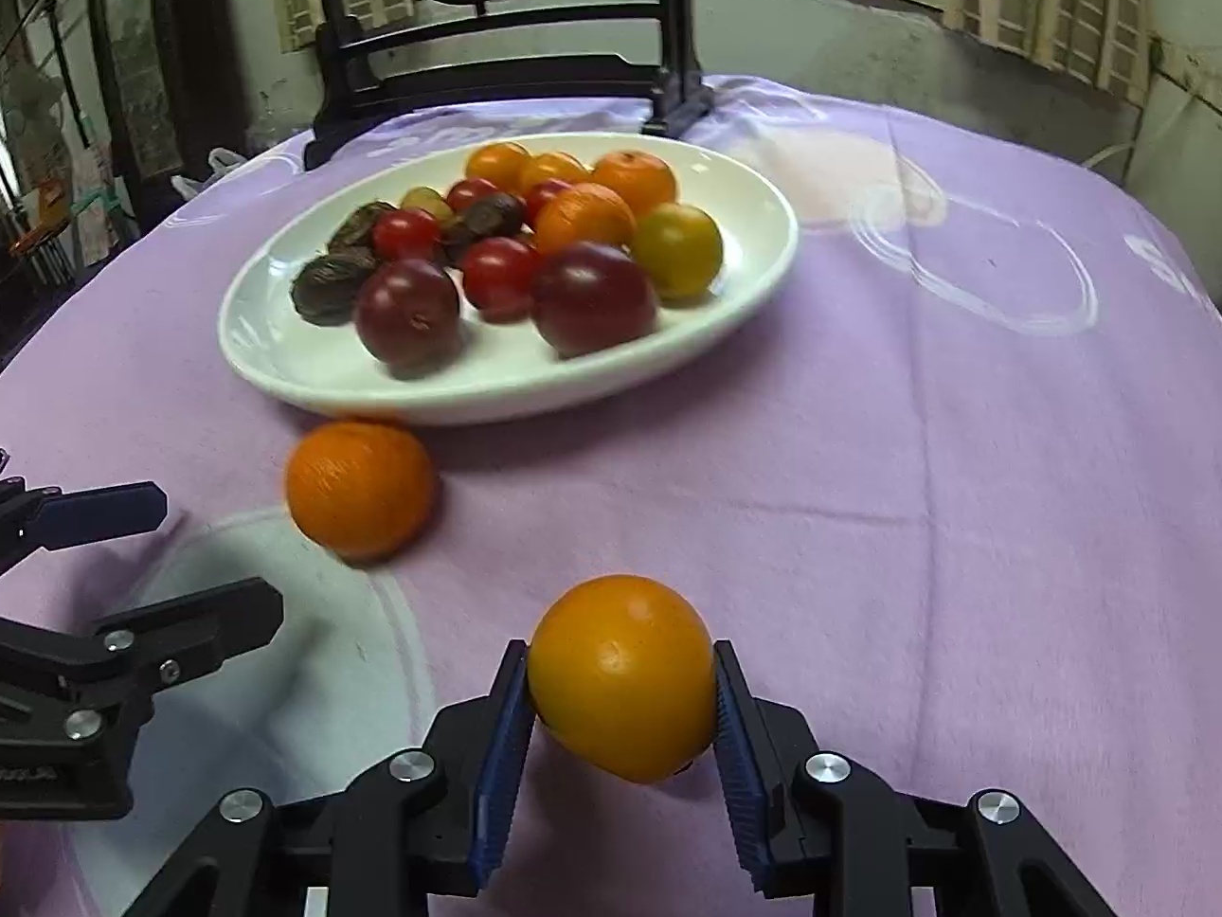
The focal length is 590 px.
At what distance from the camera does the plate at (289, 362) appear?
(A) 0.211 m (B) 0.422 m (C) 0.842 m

(A)

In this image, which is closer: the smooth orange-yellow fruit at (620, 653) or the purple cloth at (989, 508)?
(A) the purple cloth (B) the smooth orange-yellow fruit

(B)

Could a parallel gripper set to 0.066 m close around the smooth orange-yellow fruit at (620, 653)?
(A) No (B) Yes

(B)

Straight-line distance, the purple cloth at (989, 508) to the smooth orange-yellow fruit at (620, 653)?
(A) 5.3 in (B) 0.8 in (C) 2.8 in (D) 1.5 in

(A)

